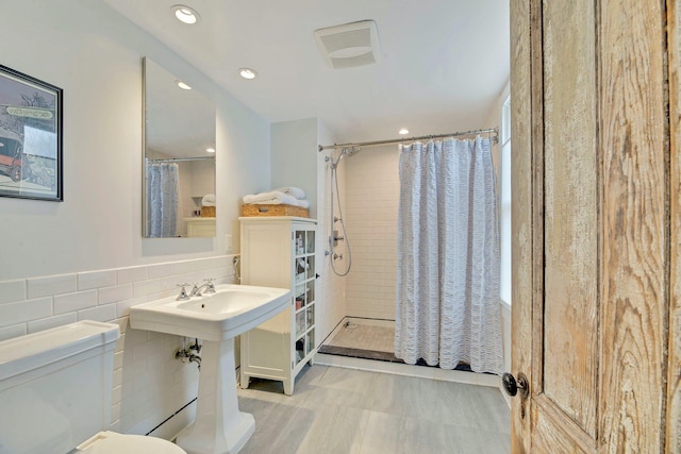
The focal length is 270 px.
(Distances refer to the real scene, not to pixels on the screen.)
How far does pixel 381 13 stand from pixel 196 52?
1.12 metres

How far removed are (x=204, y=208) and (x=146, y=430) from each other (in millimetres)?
1306

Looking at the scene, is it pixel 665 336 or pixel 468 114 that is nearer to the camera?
pixel 665 336

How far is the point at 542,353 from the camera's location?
595 mm

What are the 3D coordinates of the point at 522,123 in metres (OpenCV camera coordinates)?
(0.45, -0.25, 0.67)

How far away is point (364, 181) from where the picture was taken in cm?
351

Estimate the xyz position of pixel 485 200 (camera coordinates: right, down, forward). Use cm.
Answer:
(119, -22, 223)

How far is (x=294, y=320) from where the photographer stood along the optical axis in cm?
213

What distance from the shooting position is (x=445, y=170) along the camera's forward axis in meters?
2.34

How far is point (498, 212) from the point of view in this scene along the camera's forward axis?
2.20m

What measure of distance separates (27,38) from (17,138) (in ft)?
1.33

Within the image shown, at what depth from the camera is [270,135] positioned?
2676 mm

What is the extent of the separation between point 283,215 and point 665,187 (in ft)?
6.50

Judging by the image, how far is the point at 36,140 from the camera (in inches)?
42.1

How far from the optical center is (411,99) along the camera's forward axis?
7.36 feet

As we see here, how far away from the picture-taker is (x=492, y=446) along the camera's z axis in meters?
1.58

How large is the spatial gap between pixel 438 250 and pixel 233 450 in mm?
1977

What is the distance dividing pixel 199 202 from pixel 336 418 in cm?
171

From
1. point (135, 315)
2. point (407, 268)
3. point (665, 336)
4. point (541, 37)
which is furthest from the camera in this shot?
point (407, 268)

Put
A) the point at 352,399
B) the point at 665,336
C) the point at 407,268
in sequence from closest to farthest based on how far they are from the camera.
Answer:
the point at 665,336 → the point at 352,399 → the point at 407,268

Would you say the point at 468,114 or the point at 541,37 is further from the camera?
the point at 468,114

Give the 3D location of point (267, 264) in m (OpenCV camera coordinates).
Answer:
(-0.56, 0.29, 2.11)
